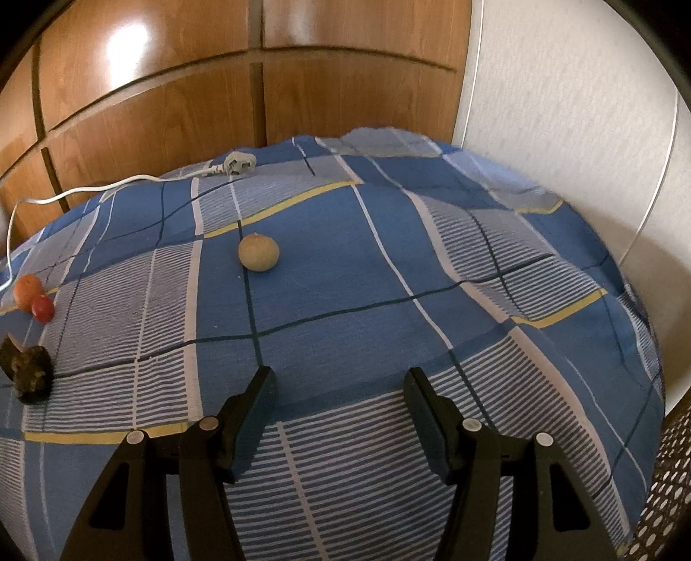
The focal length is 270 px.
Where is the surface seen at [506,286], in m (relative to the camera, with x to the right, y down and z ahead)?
(0.122, -0.011, 0.167)

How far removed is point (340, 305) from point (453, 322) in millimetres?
67

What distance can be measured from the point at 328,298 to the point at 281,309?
0.028 m

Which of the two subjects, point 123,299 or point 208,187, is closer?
point 123,299

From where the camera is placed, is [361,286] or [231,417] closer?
[231,417]

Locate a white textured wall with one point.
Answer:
(561,107)

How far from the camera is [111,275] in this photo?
0.164m

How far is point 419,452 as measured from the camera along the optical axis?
0.099 m

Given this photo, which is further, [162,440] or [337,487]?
[337,487]

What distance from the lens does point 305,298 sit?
156mm

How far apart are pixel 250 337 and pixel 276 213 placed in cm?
10.9

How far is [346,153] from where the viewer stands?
321 mm

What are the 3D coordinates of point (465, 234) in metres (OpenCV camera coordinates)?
(0.093, -0.049, 0.177)

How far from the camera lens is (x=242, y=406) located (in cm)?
8.3

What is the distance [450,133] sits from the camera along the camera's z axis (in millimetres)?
446

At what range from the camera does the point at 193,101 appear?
0.858ft

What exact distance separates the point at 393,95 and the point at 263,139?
0.786ft

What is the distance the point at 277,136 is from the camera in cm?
36.0
